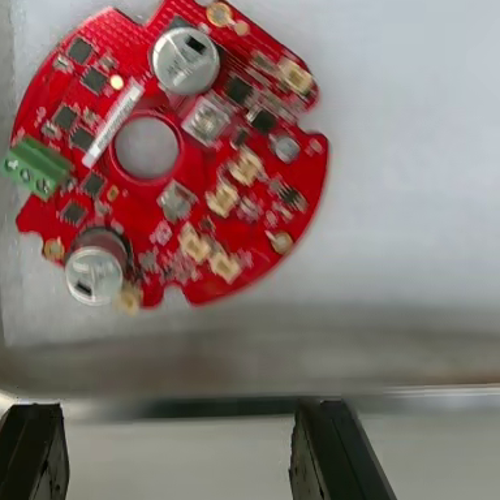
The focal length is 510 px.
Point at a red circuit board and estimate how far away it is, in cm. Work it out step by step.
Location: (267, 218)
Edge pixels: (34, 78), (310, 217)
Apparent size = sqrt((310 - 34)**2 + (217 - 78)**2) = 309 px
Real size ~ 9.0 cm
Distance from the camera = focal length * real size / apparent size = 510 * 9.0 / 309 = 14.9 cm
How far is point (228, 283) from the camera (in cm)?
15.8
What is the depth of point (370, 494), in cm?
7.7
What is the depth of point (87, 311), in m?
0.168
